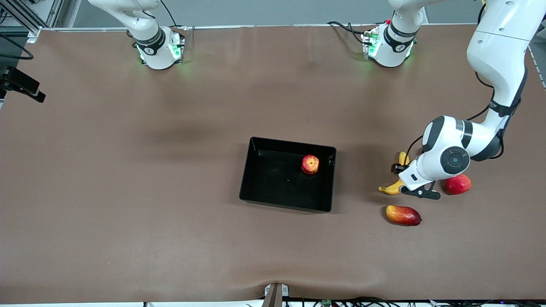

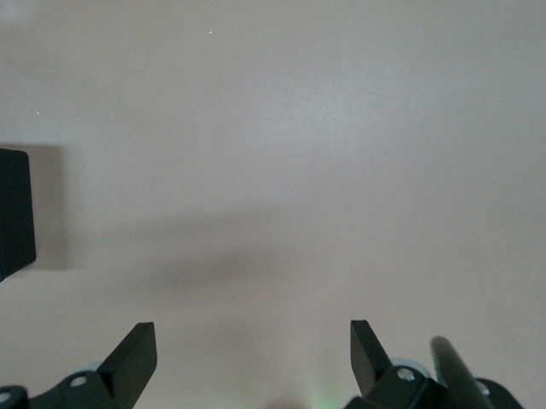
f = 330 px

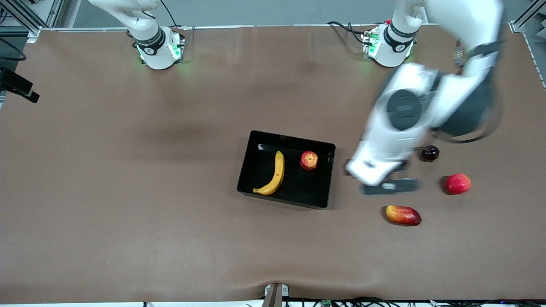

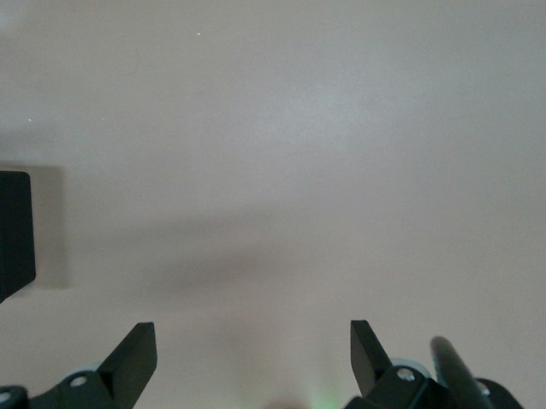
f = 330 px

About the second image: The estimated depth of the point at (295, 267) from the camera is 67.5 centimeters.
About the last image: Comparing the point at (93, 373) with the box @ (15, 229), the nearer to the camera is the point at (93, 373).
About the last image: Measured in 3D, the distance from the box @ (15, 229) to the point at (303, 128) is 57.4 centimeters.
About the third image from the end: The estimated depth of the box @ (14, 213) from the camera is 59.4 centimeters.
